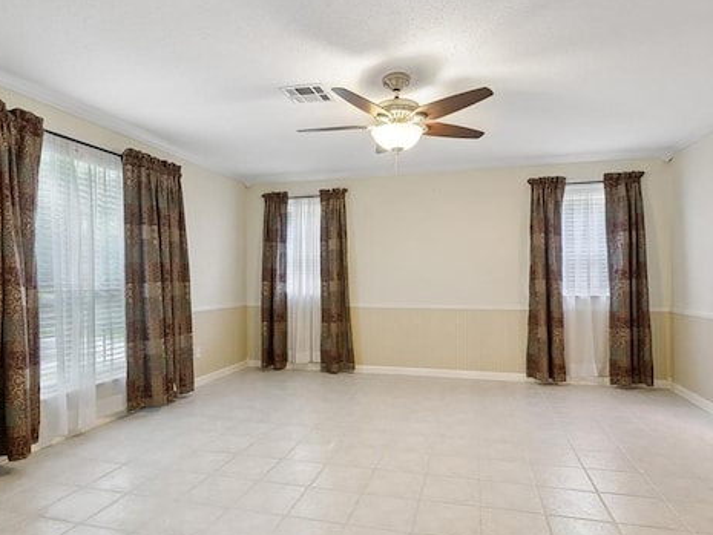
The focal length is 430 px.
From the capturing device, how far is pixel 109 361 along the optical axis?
3.78 meters

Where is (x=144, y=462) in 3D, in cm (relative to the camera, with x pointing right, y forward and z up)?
(-143, 291, -132)

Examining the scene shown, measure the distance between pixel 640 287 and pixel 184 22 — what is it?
187 inches

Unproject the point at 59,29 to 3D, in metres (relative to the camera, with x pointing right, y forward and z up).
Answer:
(-1.62, 2.44, 1.29)

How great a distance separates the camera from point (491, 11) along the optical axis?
86.2 inches

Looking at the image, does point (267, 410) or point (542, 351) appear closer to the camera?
point (267, 410)

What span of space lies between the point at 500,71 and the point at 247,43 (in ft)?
5.24

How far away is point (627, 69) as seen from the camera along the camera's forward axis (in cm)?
279

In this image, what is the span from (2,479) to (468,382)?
4159 millimetres

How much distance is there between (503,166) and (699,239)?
209 centimetres

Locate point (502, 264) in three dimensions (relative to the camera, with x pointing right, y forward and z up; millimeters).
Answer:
(1744, 5068, 30)

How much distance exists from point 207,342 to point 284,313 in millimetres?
1009

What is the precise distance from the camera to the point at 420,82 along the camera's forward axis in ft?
9.74

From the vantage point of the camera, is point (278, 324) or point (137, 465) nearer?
point (137, 465)

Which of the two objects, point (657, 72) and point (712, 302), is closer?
point (657, 72)

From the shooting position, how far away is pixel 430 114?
9.15 ft

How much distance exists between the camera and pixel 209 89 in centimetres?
317

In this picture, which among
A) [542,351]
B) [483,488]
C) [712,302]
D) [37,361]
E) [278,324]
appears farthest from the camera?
[278,324]

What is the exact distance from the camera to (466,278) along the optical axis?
5181mm

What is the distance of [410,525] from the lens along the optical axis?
2081 millimetres

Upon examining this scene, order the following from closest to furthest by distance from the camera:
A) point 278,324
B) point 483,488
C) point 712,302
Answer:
point 483,488, point 712,302, point 278,324

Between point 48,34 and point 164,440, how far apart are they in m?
2.75

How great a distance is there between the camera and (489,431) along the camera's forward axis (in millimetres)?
3353
